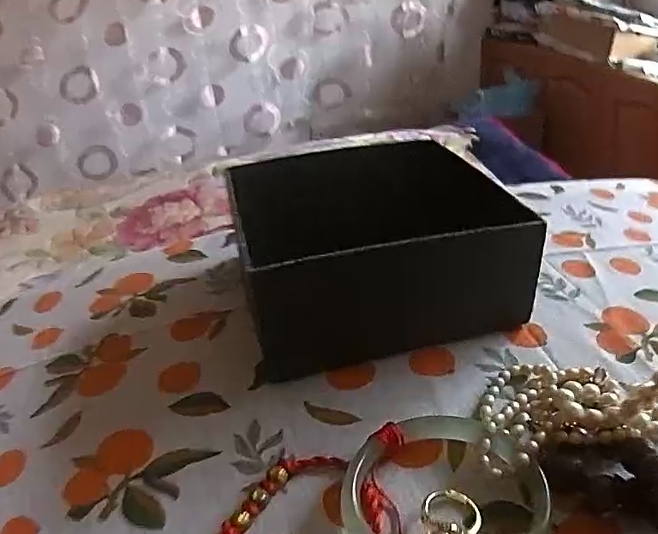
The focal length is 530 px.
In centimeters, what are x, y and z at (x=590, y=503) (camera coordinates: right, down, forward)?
(8.8, 7.7, 14.9)

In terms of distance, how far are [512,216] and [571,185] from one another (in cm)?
20.1

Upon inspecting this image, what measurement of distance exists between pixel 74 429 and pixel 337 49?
1.984 metres

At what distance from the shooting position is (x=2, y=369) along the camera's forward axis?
10.04 inches

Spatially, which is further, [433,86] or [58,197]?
[433,86]

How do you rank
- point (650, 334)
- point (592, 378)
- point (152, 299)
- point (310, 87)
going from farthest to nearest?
1. point (310, 87)
2. point (152, 299)
3. point (650, 334)
4. point (592, 378)

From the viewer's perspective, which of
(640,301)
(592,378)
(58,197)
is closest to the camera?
(592,378)

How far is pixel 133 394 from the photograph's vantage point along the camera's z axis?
0.737 feet

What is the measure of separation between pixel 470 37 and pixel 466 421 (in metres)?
2.215

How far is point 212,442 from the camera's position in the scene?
0.640 feet

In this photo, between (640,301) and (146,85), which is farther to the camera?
(146,85)

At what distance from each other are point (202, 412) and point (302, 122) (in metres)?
1.984

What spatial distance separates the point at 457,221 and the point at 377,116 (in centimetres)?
192.7

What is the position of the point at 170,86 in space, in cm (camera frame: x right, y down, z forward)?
(-60.6, -70.3, 185.2)

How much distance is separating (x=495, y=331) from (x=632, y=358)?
0.222 ft

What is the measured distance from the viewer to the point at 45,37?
1596 millimetres

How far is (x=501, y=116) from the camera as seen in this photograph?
177.2cm

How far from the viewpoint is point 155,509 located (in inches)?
6.65

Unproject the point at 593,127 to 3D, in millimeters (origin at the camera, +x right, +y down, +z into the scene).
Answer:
(845, -518, 1581)

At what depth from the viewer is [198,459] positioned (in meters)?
0.188

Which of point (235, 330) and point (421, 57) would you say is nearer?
point (235, 330)

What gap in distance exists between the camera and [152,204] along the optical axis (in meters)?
1.150

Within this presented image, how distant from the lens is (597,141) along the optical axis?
5.152 feet
